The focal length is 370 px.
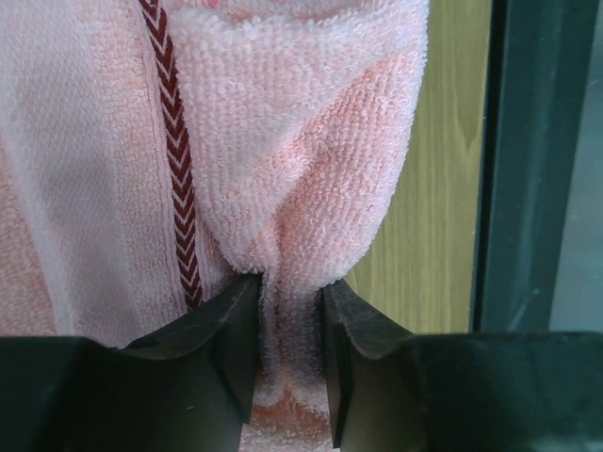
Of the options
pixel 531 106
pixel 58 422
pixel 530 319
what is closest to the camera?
pixel 58 422

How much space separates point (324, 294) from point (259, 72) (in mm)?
65

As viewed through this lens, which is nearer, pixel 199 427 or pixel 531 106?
pixel 199 427

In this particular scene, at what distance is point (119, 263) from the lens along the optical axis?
0.394 feet

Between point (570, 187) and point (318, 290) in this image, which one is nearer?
point (318, 290)

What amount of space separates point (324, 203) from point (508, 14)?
0.677ft

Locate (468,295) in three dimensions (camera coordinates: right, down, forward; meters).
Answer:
(0.124, 0.048, 0.277)

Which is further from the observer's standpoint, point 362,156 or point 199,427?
point 362,156

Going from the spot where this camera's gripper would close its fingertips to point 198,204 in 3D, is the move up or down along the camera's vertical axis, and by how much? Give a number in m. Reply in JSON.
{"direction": "up", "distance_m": 0.025}

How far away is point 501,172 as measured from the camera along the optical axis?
26.2 centimetres

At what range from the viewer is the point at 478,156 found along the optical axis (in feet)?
0.793

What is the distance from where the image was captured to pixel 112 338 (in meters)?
0.126

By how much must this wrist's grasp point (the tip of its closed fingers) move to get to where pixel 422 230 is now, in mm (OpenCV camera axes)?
(78, -17, 76)

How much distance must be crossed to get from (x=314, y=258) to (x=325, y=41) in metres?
0.062

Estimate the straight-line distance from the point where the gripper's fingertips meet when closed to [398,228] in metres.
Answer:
0.088

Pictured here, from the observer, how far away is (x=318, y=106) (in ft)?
0.340

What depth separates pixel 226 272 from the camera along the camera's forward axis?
0.133 metres

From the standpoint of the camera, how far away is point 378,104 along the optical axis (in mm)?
103

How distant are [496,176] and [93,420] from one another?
0.278 m

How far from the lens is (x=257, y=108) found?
0.324 ft

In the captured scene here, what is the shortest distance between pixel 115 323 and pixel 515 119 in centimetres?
27.1

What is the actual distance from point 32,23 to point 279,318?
10.8 centimetres

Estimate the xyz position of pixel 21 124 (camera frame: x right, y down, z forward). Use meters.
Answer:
(-0.075, -0.028, 0.097)

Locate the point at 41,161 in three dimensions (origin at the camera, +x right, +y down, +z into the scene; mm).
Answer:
(-73, -19, 101)

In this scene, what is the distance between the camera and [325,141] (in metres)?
0.109

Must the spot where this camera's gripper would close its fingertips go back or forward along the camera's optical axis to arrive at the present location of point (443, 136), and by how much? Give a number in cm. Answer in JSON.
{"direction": "forward", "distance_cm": 6.6}

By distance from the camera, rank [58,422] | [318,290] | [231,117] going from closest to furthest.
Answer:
[58,422] < [231,117] < [318,290]
